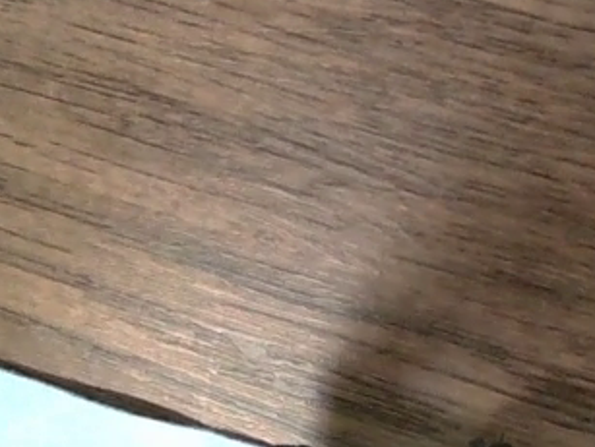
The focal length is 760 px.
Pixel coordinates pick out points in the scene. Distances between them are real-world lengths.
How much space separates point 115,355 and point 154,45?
0.144 feet

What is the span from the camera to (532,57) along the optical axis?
80mm

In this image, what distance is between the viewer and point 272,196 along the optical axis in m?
0.095

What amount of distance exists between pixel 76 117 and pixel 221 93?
2.1 centimetres

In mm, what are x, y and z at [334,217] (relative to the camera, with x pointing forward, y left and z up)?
(93, -5, 1)

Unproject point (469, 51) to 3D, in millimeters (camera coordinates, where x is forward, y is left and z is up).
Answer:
(83, -19, 19)

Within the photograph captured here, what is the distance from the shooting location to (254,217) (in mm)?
97

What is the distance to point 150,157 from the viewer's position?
0.100 m

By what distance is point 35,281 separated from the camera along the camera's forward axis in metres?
0.111

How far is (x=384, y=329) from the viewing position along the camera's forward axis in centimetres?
9.5

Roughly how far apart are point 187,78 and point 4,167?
3.1 cm

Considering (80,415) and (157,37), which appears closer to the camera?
(157,37)

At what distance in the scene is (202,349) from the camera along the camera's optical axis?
10.5 cm

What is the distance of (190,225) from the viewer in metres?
0.100

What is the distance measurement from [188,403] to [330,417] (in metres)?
0.021

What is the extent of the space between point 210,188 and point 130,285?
0.75 inches

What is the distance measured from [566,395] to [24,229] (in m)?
0.076

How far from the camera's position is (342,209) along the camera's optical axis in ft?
0.304

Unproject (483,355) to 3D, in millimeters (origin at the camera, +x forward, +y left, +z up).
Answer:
(91, -23, -16)

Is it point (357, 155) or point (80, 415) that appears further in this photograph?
point (80, 415)

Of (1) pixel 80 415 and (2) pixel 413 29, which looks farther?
(1) pixel 80 415
